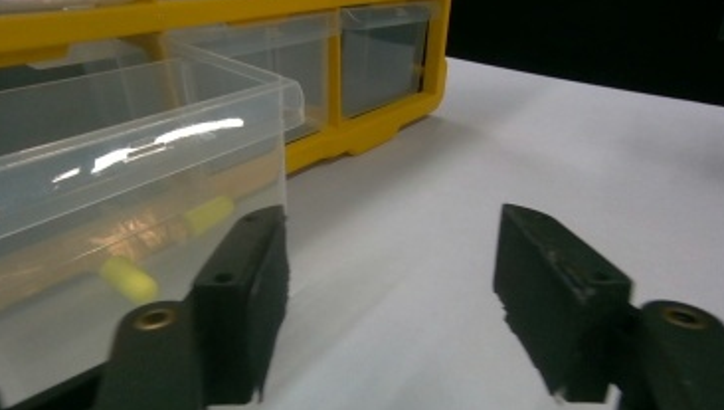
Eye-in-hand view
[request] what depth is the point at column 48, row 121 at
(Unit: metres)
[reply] 0.172 m
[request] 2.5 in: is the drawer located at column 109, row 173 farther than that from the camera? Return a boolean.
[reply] true
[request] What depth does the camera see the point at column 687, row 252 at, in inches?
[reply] 9.7 in
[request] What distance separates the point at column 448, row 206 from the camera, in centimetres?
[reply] 27.8 cm
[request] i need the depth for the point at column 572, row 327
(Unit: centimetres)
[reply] 7.3 cm
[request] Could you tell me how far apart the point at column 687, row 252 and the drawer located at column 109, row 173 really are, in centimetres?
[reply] 28.7 cm
